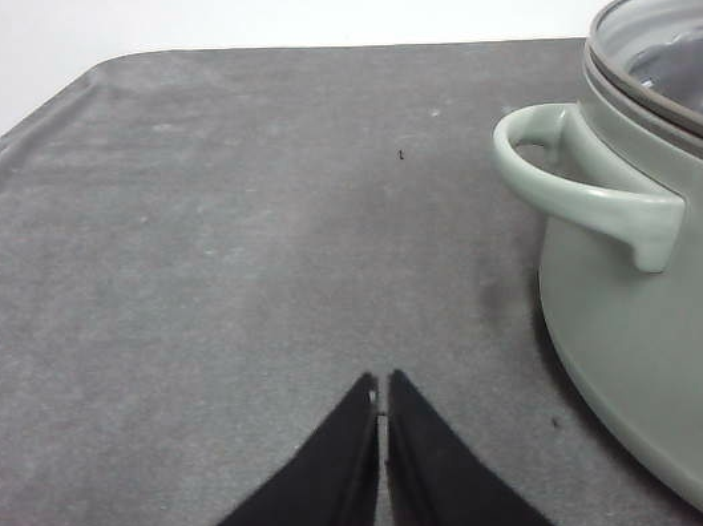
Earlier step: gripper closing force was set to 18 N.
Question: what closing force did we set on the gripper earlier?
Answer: The gripper closing force was set to 18 N.

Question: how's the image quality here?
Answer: a bit soft and grainy

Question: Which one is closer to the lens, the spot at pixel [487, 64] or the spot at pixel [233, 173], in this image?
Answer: the spot at pixel [233, 173]

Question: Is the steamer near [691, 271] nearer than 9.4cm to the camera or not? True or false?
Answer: false

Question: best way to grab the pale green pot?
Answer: by its side loop handle

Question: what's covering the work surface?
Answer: a dark grey cloth

